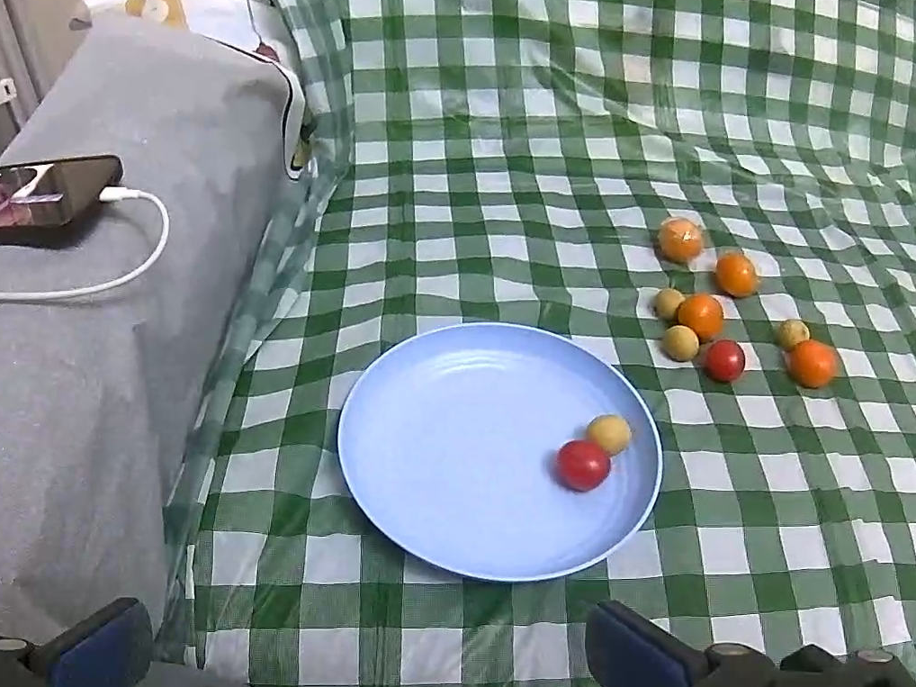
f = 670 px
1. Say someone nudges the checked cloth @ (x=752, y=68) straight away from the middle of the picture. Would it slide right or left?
right
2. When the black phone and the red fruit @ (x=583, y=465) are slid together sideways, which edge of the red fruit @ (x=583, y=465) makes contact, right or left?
left
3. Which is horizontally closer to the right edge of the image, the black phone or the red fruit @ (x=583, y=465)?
the red fruit
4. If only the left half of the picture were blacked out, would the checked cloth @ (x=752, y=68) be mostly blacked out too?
no
